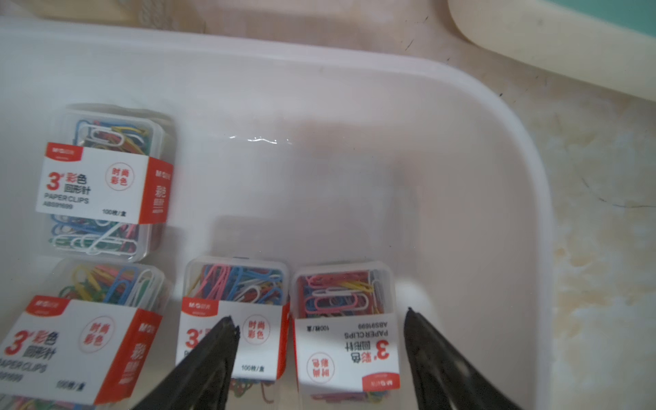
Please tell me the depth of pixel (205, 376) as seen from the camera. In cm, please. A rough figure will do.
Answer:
approximately 7 centimetres
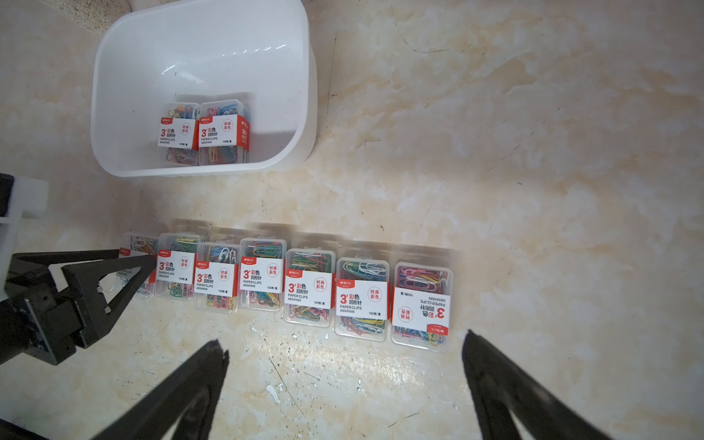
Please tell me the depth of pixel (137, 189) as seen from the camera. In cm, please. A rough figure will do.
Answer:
approximately 33 centimetres
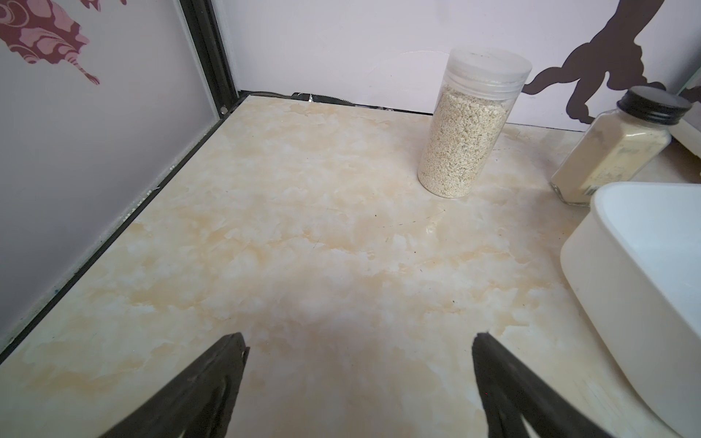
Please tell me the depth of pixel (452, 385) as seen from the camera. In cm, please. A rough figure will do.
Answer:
approximately 15 centimetres
